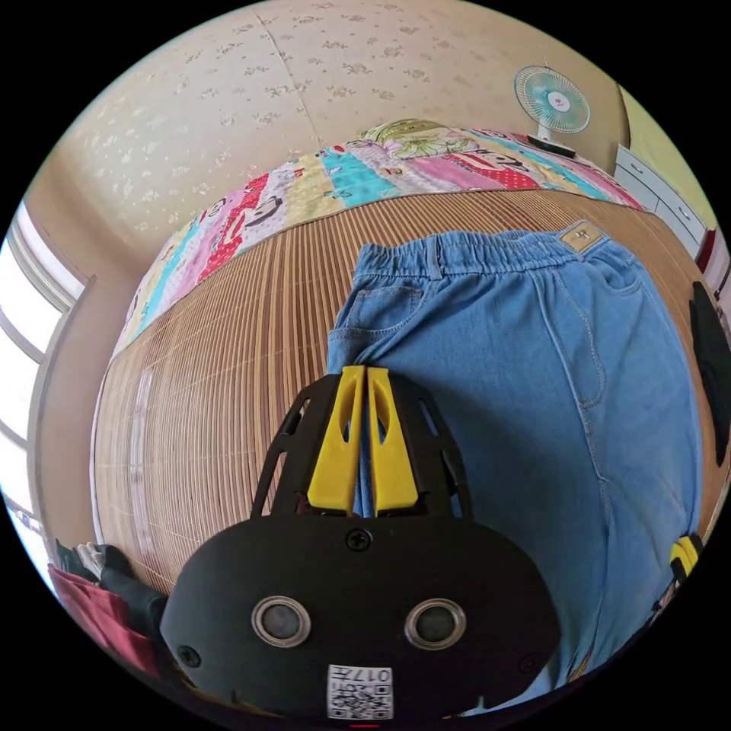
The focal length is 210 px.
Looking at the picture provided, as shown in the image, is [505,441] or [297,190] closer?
[505,441]

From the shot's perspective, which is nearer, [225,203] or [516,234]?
[516,234]

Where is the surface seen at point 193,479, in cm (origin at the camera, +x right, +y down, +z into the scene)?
(-19.5, 11.8, 17.2)

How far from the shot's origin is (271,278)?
0.262 metres

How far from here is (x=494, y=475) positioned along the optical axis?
0.125 metres

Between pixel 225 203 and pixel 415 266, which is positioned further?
pixel 225 203

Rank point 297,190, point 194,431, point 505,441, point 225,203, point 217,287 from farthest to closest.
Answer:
1. point 225,203
2. point 297,190
3. point 217,287
4. point 194,431
5. point 505,441

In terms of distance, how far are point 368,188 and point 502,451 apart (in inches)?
18.61

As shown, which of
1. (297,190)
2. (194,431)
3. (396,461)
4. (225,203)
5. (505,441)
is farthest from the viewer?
(225,203)

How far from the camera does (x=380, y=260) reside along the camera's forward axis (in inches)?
8.20

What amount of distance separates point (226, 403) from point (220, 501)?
0.340 feet

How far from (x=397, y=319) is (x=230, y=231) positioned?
0.525 m

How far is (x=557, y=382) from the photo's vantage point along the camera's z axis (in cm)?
13.5

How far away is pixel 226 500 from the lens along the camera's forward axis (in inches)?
6.24

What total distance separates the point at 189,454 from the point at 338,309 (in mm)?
240

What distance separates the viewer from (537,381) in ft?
0.460

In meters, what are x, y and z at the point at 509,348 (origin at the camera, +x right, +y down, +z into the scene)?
(0.117, -0.021, 0.154)

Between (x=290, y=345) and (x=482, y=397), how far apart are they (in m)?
0.182

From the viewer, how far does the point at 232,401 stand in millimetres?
199

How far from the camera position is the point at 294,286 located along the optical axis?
24.3cm

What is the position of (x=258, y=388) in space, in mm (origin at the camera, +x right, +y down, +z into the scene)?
(-109, 15, 198)

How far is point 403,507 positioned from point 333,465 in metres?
0.028

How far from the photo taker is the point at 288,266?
264 mm
